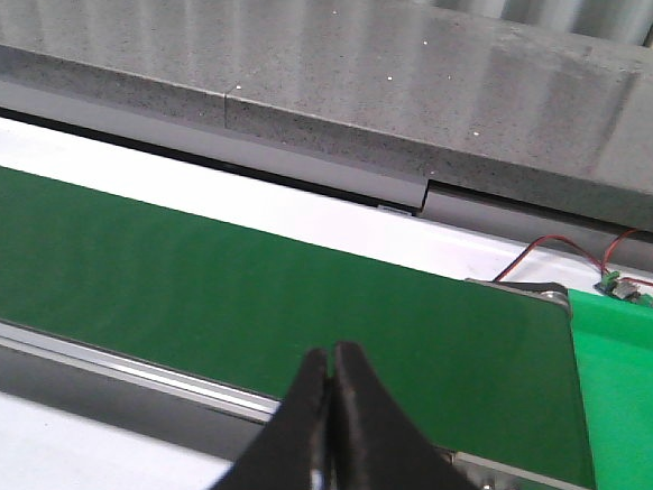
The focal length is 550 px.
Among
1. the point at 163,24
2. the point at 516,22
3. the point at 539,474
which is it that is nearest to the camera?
the point at 539,474

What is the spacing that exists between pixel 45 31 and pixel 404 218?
0.47m

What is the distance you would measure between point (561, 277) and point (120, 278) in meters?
0.41

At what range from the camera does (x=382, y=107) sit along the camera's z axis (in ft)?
1.99

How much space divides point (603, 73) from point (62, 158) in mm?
753

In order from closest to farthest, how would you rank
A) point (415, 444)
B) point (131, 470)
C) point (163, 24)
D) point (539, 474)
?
point (415, 444) < point (539, 474) < point (131, 470) < point (163, 24)

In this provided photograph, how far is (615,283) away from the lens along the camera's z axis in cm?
53.5

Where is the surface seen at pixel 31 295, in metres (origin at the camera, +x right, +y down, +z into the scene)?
(-0.186, 0.032, 0.354)

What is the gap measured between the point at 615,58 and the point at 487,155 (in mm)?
524

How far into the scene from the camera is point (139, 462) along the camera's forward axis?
34.7cm

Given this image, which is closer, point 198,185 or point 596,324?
point 596,324

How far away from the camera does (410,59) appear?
75.8 cm

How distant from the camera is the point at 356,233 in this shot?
570 millimetres

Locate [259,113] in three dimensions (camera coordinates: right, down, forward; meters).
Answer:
(-0.069, -0.136, 0.572)

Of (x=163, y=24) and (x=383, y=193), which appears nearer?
(x=383, y=193)

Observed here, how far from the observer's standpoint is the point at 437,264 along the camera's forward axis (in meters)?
0.55

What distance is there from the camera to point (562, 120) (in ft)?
2.12

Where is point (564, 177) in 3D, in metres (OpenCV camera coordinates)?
(0.228, -0.064, 0.531)

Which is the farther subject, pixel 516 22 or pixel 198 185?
pixel 516 22

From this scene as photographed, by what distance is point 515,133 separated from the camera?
1.946ft

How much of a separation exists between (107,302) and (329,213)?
28.5cm

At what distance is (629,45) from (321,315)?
0.93m

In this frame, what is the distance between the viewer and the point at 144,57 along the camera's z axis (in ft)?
2.06
